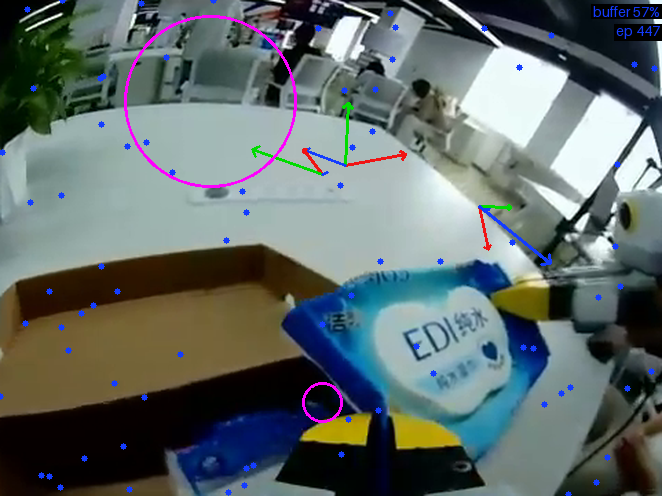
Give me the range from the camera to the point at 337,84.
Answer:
3.33 m
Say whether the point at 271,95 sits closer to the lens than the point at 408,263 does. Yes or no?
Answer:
no
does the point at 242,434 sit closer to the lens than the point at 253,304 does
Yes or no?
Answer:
yes
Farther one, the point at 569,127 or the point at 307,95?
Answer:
the point at 569,127
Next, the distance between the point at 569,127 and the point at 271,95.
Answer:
3.91 m
